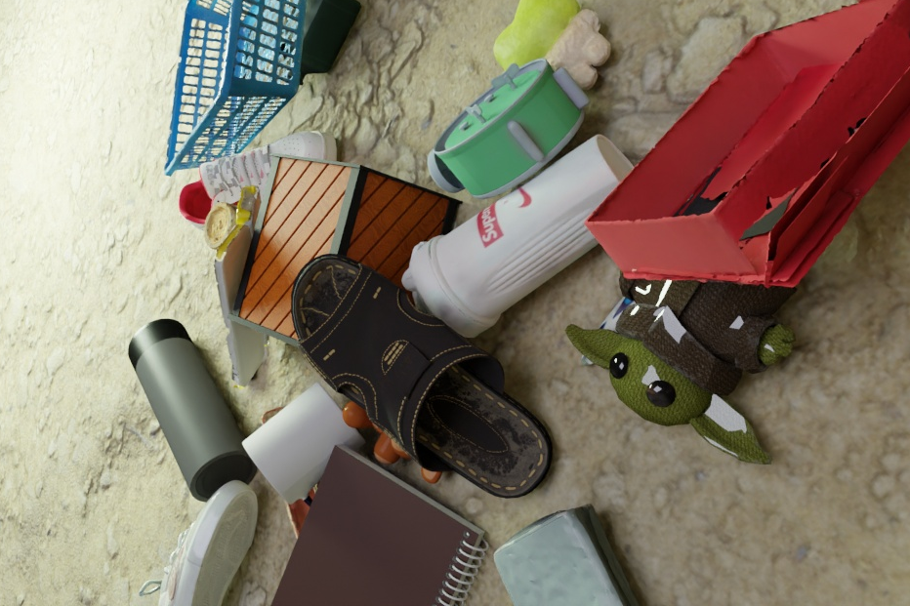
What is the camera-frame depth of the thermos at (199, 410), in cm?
109.5
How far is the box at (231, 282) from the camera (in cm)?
96.8
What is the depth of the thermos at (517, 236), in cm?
76.9
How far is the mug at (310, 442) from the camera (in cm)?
89.6
